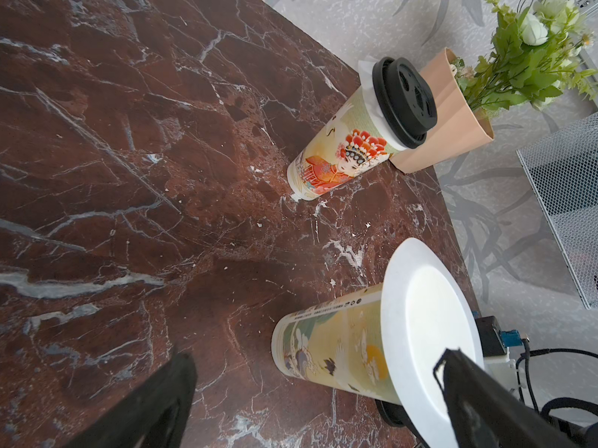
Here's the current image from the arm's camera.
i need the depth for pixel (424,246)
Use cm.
That's 17.8 cm.
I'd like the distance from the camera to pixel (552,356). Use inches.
Its depth is about 22.0 in.
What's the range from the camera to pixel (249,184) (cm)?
31.8 cm, roughly.
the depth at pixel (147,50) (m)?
0.294 m or so.
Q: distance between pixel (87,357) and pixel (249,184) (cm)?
Close to 20.6 cm.
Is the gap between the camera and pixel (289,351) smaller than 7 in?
nope
